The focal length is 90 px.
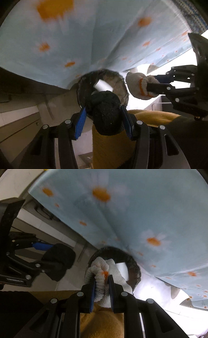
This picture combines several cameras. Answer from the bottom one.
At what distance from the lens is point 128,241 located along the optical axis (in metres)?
0.179

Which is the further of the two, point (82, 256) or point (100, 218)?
point (82, 256)

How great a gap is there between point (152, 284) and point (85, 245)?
86.4cm

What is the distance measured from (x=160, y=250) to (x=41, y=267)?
0.192 metres

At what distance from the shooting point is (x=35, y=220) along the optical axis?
0.487 meters

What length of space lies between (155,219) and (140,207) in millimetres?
20

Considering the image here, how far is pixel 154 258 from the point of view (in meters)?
0.175

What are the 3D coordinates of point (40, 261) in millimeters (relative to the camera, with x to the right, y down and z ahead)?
(-102, 11, 110)

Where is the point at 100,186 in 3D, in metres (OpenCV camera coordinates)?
(-0.003, -0.063, 0.064)

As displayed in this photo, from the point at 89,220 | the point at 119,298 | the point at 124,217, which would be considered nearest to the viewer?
the point at 119,298

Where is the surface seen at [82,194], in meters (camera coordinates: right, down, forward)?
(-0.025, -0.073, 0.085)

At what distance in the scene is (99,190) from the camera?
2.72 inches

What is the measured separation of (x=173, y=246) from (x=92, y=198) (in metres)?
0.122

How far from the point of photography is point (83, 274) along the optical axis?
0.952 metres

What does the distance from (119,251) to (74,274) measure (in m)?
0.795

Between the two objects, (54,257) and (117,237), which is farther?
(117,237)

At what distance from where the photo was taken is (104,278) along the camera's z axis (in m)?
0.109

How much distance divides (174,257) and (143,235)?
0.236 feet

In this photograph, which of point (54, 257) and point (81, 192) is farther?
point (54, 257)

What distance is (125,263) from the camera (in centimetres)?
39.5

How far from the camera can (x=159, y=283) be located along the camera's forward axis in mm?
702

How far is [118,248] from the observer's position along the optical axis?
1.164 ft

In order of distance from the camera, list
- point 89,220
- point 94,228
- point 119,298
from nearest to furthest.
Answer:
point 119,298 < point 89,220 < point 94,228
